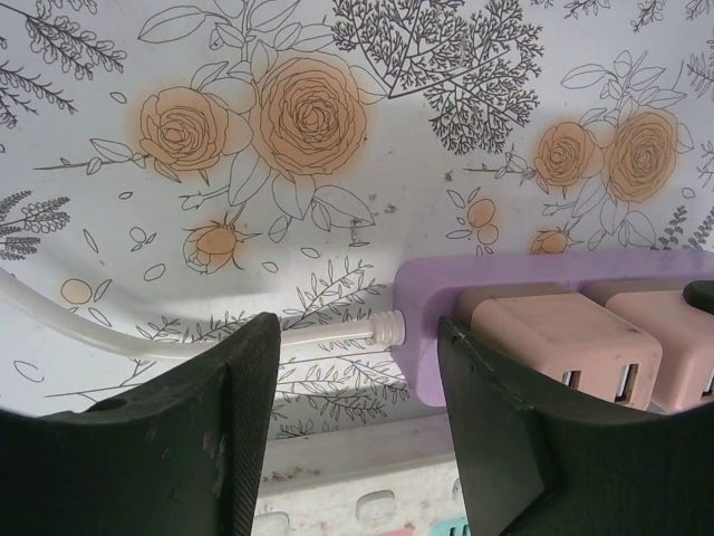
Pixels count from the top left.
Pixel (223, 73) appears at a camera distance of 0.139 m.
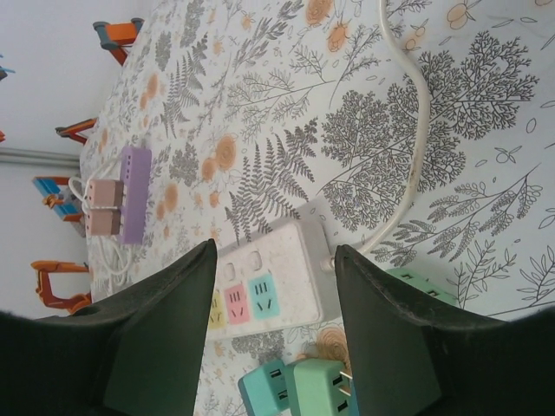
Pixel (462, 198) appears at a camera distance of 0.201 m.
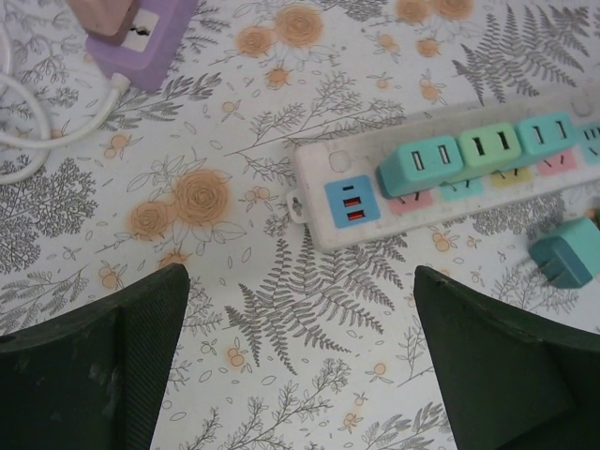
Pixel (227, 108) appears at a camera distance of 0.299 m.
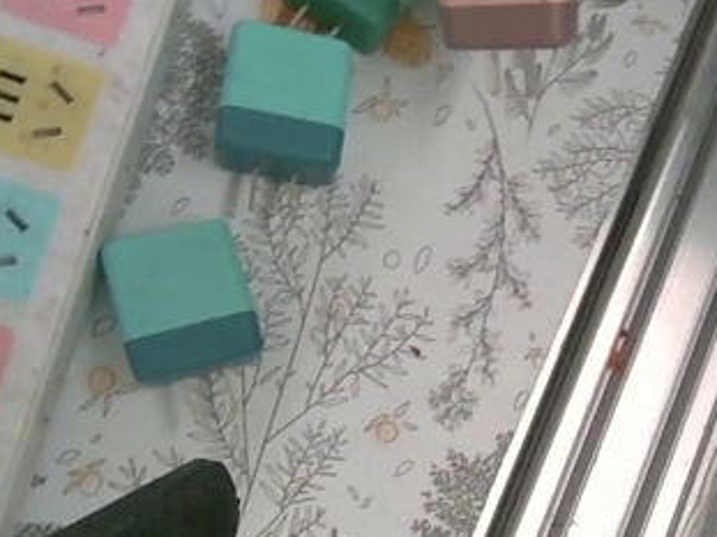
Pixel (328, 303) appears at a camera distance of 0.328 m.
